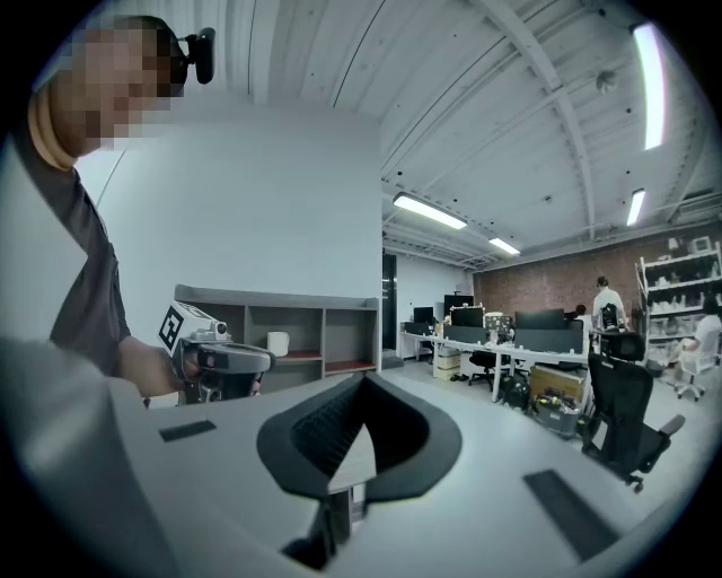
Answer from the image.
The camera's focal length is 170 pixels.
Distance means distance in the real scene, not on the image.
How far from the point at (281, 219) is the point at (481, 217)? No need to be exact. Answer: 10ft
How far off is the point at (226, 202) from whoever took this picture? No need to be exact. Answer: 2ft
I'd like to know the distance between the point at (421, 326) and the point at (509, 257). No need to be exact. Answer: 11ft
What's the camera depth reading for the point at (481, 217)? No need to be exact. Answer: 8ft
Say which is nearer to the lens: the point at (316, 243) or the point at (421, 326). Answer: the point at (316, 243)
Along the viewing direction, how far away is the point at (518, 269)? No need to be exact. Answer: 12ft
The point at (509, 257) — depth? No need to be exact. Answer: 13ft
